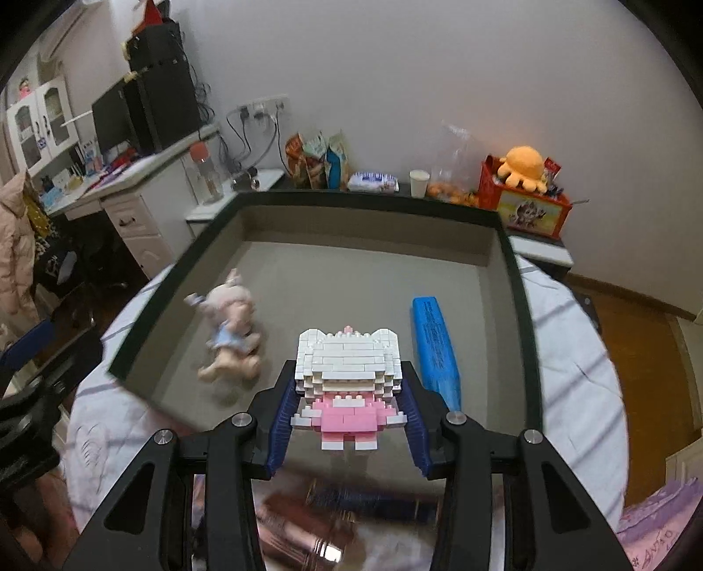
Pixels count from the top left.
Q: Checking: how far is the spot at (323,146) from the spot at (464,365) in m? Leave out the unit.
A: 0.981
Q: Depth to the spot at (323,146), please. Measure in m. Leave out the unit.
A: 0.910
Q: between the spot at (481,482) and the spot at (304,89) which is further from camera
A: spot at (304,89)
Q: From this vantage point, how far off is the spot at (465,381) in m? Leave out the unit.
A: 0.180
